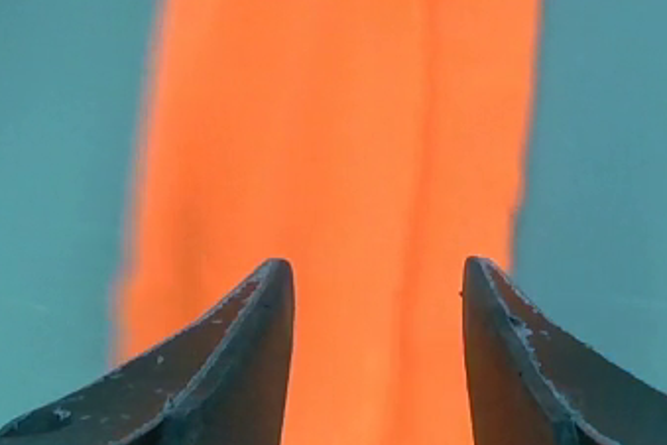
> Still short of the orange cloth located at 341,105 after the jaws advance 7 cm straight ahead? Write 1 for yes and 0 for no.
1
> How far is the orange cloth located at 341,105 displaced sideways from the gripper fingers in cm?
2.1 left
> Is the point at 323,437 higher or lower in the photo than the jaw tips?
lower
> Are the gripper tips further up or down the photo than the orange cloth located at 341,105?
down
